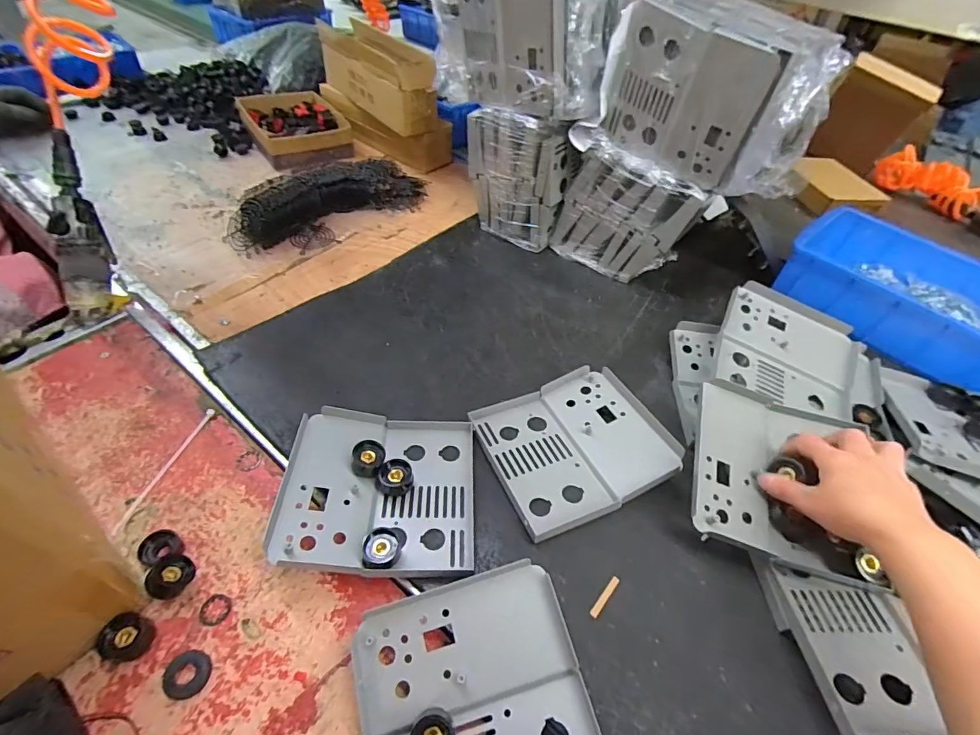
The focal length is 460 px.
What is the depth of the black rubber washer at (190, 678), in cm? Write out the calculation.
Opposite edges: (188, 650), (187, 699)
Real size across the line of sight ≈ 3.8 cm
Size in the image = √((188 − 187)² + (699 − 650)²) = 49 px
Distance = focal length × real size / size in the image = 460 × 3.8 / 49 = 35.7 cm
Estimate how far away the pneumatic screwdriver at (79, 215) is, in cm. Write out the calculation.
Opposite edges: (52, 132), (100, 318)
Real size across the line of sight ≈ 23.0 cm
Size in the image = √((100 − 52)² + (318 − 132)²) = 192 px
Distance = focal length × real size / size in the image = 460 × 23.0 / 192 = 55.1 cm
